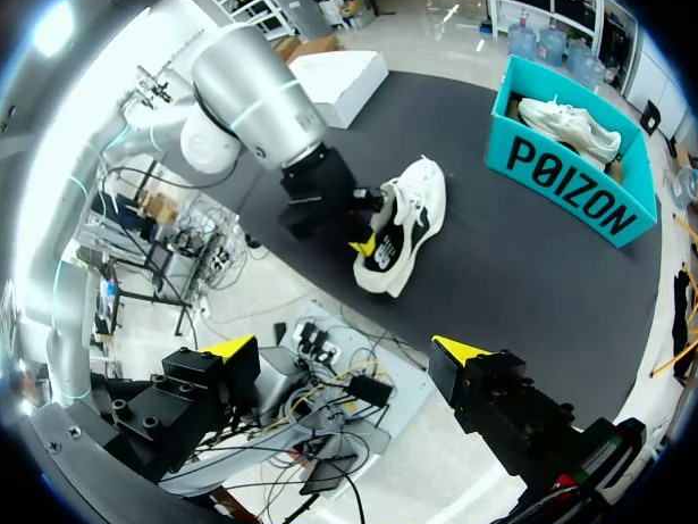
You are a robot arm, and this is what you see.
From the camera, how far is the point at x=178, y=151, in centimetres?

108.7 centimetres

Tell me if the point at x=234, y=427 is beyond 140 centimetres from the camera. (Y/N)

N

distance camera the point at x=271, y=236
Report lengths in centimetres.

60.2 centimetres

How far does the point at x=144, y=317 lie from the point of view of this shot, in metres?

2.180 metres

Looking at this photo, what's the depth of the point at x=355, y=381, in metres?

1.050 metres

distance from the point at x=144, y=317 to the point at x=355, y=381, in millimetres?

2867 millimetres

